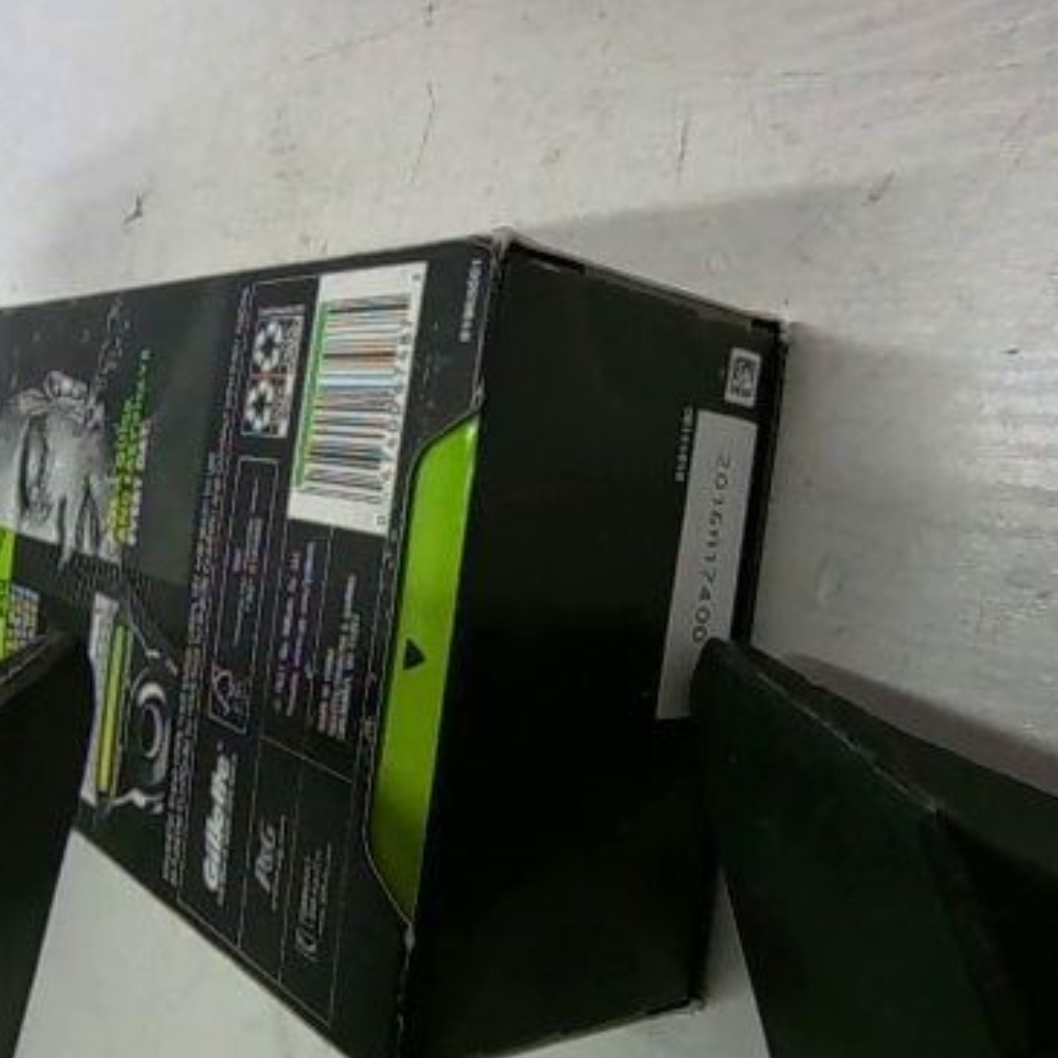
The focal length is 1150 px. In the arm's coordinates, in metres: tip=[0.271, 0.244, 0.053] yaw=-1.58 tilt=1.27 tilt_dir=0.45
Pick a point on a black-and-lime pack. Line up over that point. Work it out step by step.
Black-and-lime pack: pixel (392, 529)
Spot straight below the gripper: (368, 646)
Error right in the image ≈ 0.017 m
Error up in the image ≈ 0.012 m
Image right, in the arm's axes = (cos(yaw), sin(yaw)) = (cos(-1.58), sin(-1.58)) = (-0.009, -1.000)
Image up, in the arm's axes = (-sin(yaw), cos(yaw)) = (1.000, -0.009)
Move = error right · image right + error up · image up = 0.017 · (-0.009, -1.000) + 0.012 · (1.000, -0.009) = (0.012, -0.017) m
Goal = tip + move = (0.271, 0.244) + (0.012, -0.017) = (0.283, 0.227) m
Distance to move = √(0.012² + (-0.017)²) = 0.021 m
Already lined up (within 0.02 m)? 0.021 ≥ 0.02, so no
